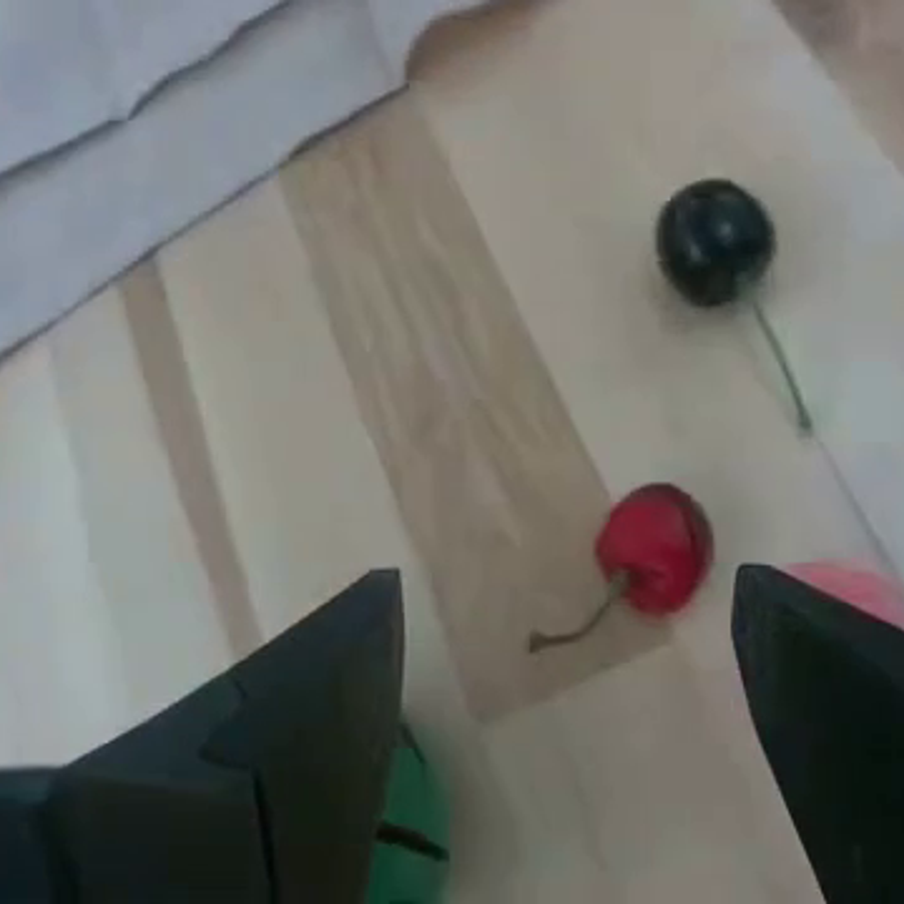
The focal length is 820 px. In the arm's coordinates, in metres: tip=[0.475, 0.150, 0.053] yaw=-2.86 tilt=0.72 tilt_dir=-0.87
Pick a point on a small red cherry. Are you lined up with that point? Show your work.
Small red cherry: at (654, 541)
Spot straight below the gripper: (646, 630)
Error right in the image ~ 0.005 m
Error up in the image ~ 0.016 m
Image right, in the arm's axes = (cos(yaw), sin(yaw)) = (cos(-2.86), sin(-2.86)) = (-0.961, -0.278)
Image up, in the arm's axes = (-sin(yaw), cos(yaw)) = (0.278, -0.961)
Move = error right * image right + error up * image up = 0.005 * (-0.961, -0.278) + 0.016 * (0.278, -0.961) = (0.000, -0.017) m
New position = tip + move = (0.475, 0.150) + (0.000, -0.017) = (0.475, 0.133) m
Distance to move = sqrt(0.000**2 + (-0.017)**2) = 0.017 m
Lined up (within 0.02 m)? 0.017 < 0.02, so yes
